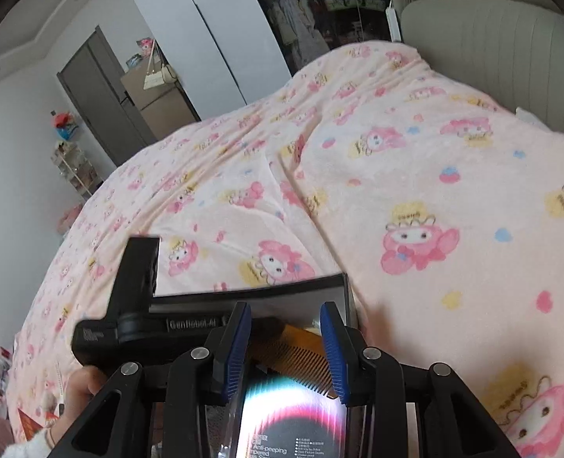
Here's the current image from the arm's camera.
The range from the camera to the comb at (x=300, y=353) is 192 mm.
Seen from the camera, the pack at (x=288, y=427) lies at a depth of 147 mm.
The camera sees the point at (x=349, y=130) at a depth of 419 mm.
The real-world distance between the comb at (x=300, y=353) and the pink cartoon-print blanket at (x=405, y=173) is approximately 251 mm.
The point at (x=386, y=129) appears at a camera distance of 359 mm.
